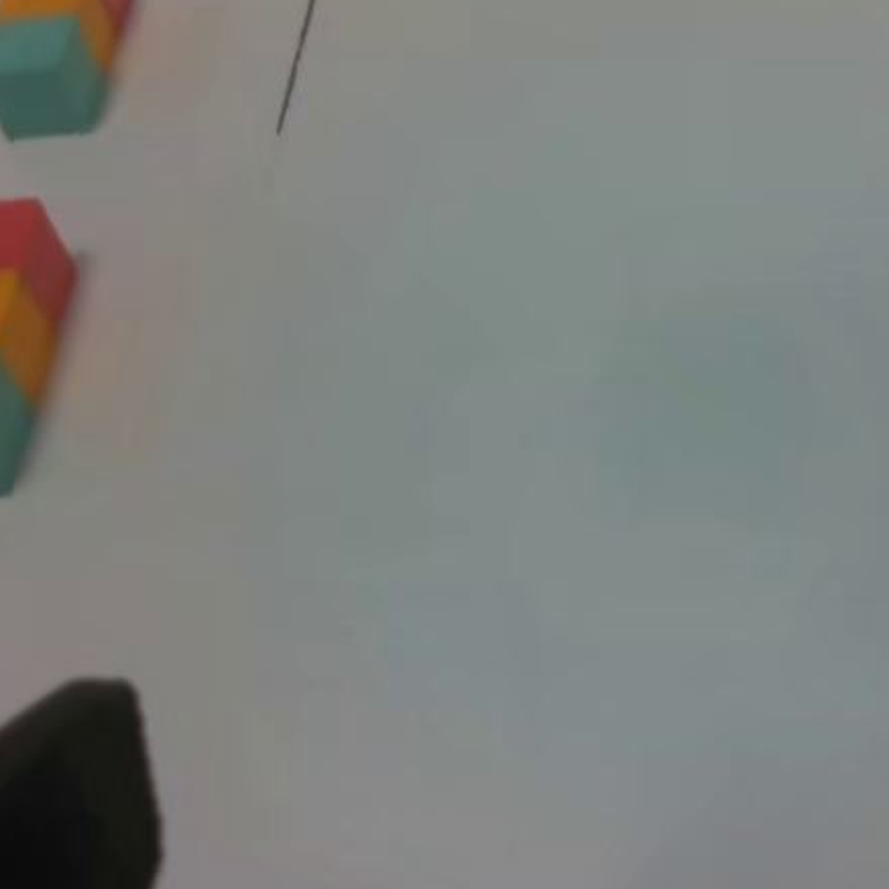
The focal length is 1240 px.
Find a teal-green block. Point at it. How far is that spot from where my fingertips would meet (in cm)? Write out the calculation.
Where the fingertips would meet: at (630, 727), depth: about 12.0 cm
Teal-green block: at (37, 72), depth: about 54.1 cm
Ahead = object depth - fingertip depth = 54.1 - 12.0 = 42.1 cm
Right of the fingertips: about -24.7 cm
Down from the fingertips: about -18.0 cm
Total distance = sqrt(ahead^2 + right^2 + down^2) = sqrt(42.1^2 + (-24.7)^2 + (-18.0)^2) = 52.0 cm
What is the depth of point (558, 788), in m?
0.36
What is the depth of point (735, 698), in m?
0.38
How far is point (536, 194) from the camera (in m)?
0.53
